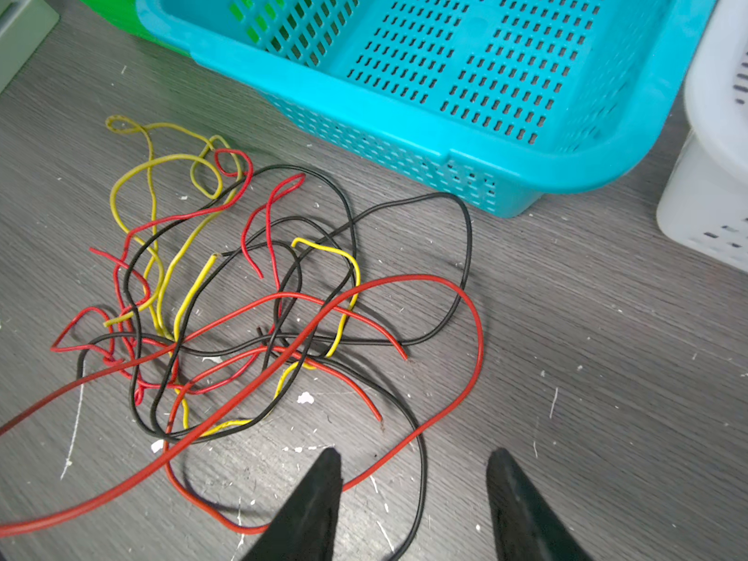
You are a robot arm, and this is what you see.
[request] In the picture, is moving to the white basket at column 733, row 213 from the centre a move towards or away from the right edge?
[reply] towards
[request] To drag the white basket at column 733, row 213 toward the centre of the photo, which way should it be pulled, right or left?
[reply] left
